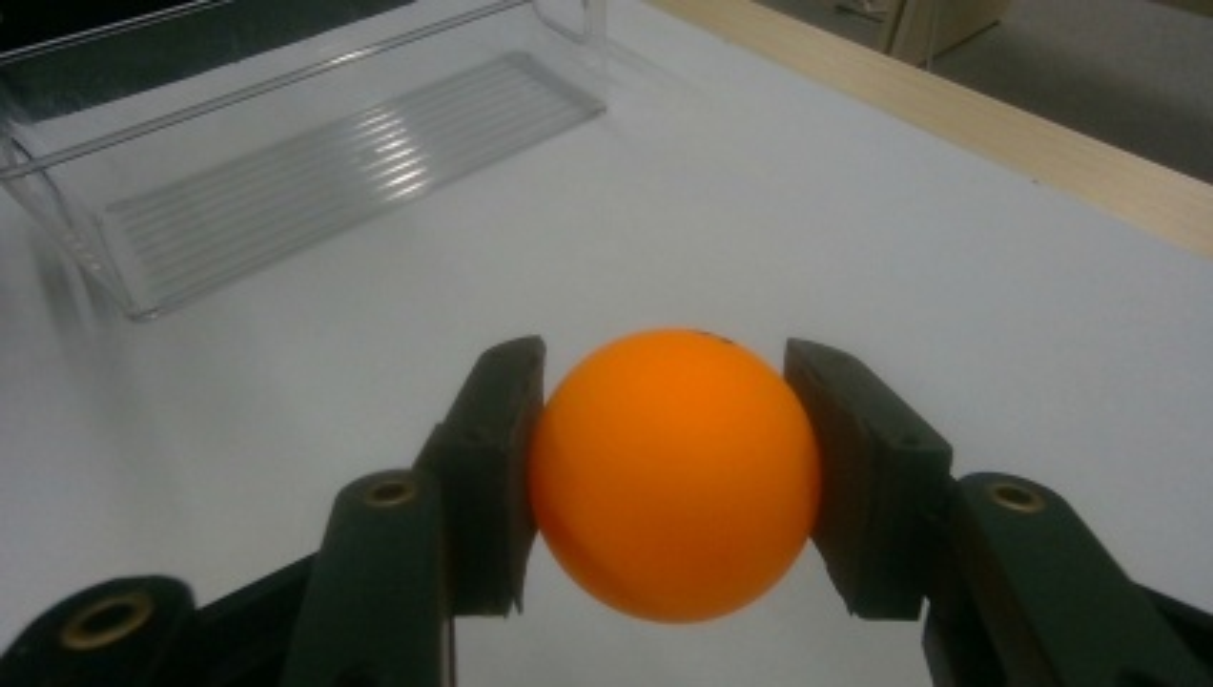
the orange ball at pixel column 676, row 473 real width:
1.4 inches
